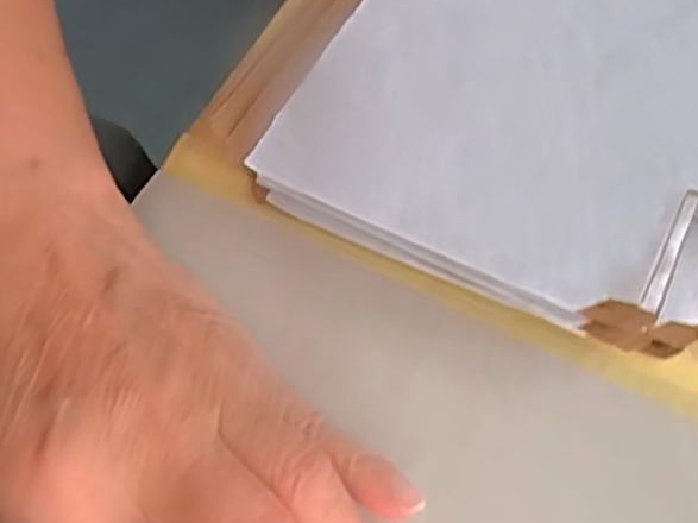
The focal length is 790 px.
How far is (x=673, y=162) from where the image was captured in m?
0.243

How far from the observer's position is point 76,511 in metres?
0.202

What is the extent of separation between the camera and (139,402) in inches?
8.29

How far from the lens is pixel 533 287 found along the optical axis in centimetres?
23.1

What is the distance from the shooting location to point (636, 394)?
0.776 ft

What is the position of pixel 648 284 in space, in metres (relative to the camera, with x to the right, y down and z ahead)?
(0.091, 0.007, 0.226)

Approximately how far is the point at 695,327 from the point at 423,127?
0.110 meters

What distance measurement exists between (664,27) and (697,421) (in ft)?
0.463

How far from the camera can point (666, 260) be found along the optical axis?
229 mm

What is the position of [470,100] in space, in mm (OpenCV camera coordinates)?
(42, -55, 264)

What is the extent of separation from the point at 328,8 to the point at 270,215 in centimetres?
7.9

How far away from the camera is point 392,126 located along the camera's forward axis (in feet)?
0.865

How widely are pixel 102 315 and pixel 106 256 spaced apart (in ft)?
0.082

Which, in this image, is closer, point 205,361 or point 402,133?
point 205,361

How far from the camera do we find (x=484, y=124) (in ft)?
0.849

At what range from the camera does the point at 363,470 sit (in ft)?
0.734

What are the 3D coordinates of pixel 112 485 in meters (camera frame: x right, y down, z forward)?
(-0.055, 0.053, 0.204)

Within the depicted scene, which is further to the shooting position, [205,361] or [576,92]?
[576,92]

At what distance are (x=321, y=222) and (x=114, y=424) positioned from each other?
0.095 meters

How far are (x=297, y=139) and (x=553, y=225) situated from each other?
0.088 metres
